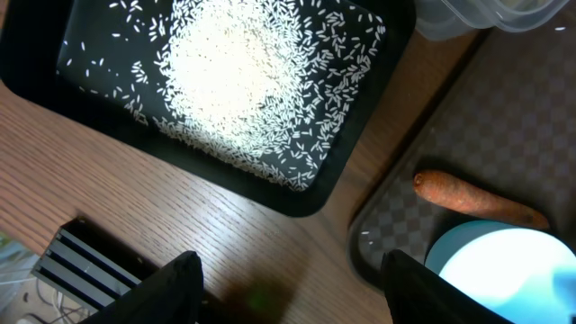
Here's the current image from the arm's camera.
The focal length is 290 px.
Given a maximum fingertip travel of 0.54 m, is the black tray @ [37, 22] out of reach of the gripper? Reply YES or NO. NO
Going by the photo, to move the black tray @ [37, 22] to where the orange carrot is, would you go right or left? right
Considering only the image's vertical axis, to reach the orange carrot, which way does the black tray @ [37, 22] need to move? down
